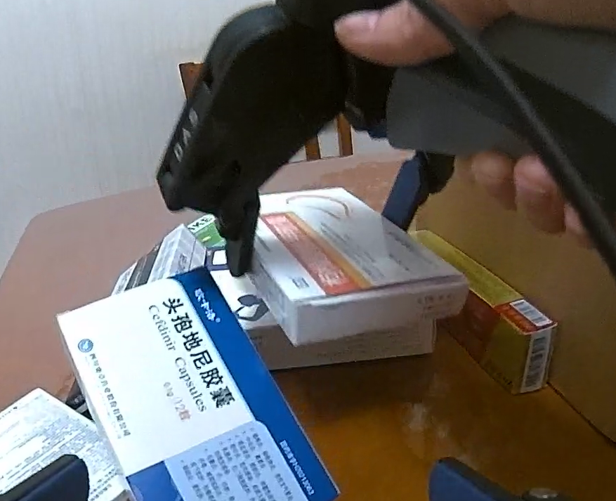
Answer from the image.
[request] I'd like to know which is nearer the camera: the surface at (238, 417) or the surface at (26, 144).
[reply] surface at (238, 417)
[request] I'd like to know which is nearer the camera: the surface at (268, 258) or the surface at (16, 121).
[reply] surface at (268, 258)
[request] I'd like to know which is nearer the camera: the surface at (560, 114) or the surface at (193, 140).
[reply] surface at (560, 114)
[request] Not the pixel distance, the real one: how far is the surface at (199, 194) from the surface at (16, 121)? I need it in inches.
[reply] 43.3
[request] What distance separates the surface at (199, 194) from the camera? I need it in inches.
[reply] 7.8
[request] Roughly how far is the surface at (268, 258) from the surface at (26, 144) in the actual scene? I need it in inches.
[reply] 42.7
[request] The surface at (560, 114) and the surface at (238, 417): distance? I need it in inches.
[reply] 6.2
